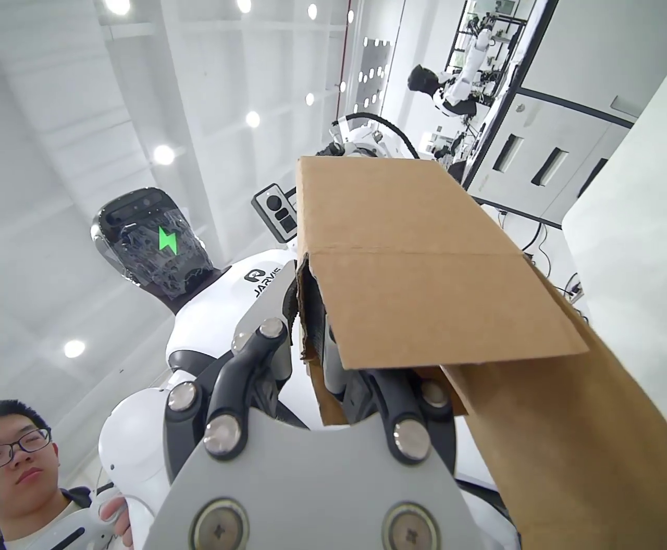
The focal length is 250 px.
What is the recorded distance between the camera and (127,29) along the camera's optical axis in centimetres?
305.3

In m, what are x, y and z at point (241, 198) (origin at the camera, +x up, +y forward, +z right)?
(1.356, 4.746, -1.559)

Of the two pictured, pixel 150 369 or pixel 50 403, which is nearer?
pixel 50 403

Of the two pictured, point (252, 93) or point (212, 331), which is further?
point (252, 93)

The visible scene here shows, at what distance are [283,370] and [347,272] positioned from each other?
1.68 inches

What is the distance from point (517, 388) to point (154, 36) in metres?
5.31

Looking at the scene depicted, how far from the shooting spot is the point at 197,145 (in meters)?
3.98

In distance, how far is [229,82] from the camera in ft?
13.24

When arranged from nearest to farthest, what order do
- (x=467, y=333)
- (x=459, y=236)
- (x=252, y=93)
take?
(x=467, y=333)
(x=459, y=236)
(x=252, y=93)

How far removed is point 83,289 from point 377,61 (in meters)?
6.68

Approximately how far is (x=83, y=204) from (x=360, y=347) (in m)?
4.58

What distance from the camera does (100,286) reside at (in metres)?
3.52

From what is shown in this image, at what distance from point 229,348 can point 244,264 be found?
6.38 inches

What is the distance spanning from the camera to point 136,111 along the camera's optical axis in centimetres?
343.4

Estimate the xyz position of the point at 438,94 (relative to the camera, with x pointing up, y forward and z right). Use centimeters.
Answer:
(121.5, 164.7, 80.1)

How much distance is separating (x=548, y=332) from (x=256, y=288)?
0.37m

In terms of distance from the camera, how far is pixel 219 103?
4.04 meters

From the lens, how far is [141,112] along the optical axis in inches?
136.91

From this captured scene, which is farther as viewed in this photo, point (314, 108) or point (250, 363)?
point (314, 108)

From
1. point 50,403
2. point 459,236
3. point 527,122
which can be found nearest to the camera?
point 459,236

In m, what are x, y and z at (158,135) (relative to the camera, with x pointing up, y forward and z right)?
(2.071, 3.720, -2.517)

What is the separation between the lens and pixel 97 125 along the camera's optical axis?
309.3 cm

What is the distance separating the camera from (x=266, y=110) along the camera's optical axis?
15.046ft
